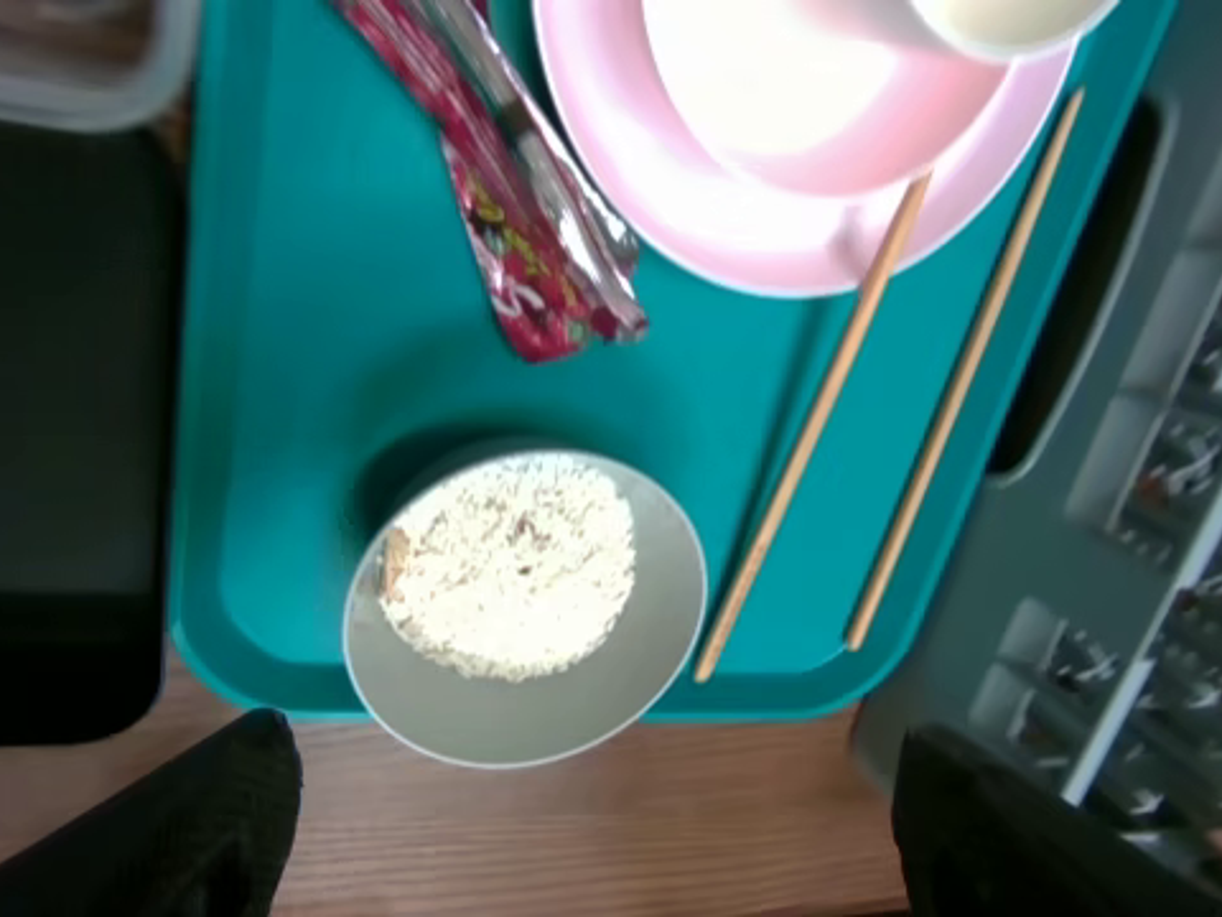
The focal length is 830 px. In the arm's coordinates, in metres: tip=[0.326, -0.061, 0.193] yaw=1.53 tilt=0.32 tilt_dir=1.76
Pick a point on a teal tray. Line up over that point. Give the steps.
Teal tray: at (352, 370)
Where the gripper would land: (415, 345)
Offset right in the picture ≈ -0.021 m
Offset up in the picture ≈ -0.007 m
Picture right, in the arm's axes = (cos(yaw), sin(yaw)) = (cos(1.53), sin(1.53)) = (0.041, 0.999)
Picture up, in the arm's axes = (-sin(yaw), cos(yaw)) = (-0.999, 0.041)
Move = offset right × picture right + offset up × picture up = -0.021 × (0.041, 0.999) + (-0.007) × (-0.999, 0.041) = (0.006, -0.021) m
New position = tip + move = (0.326, -0.061) + (0.006, -0.021) = (0.332, -0.082) m
Length of the move = √(0.006² + (-0.021)²) = 0.022 m
Lined up to begin with (within 0.02 m)? 0.022 ≥ 0.02, so no
